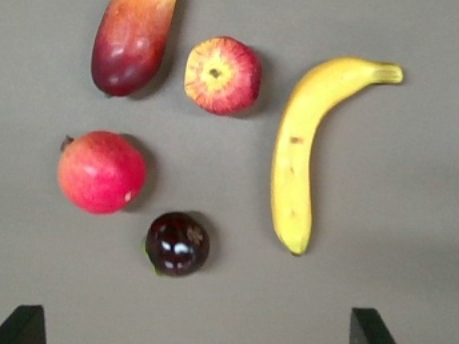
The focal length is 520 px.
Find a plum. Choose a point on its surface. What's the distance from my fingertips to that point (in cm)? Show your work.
Where the fingertips would meet: at (197, 334), depth ≈ 16.4 cm
Plum: at (179, 243), depth ≈ 46.7 cm
Forward = object depth − fingertip depth = 46.7 − 16.4 = 30.3 cm
Right of the fingertips ≈ -3.5 cm
Down from the fingertips ≈ 3.2 cm
Straight-line distance = √(forward² + right² + down²) = √(30.3² + (-3.5)² + 3.2²) = 30.7 cm
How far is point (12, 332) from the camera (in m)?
0.131
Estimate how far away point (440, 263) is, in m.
0.468
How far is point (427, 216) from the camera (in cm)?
46.9
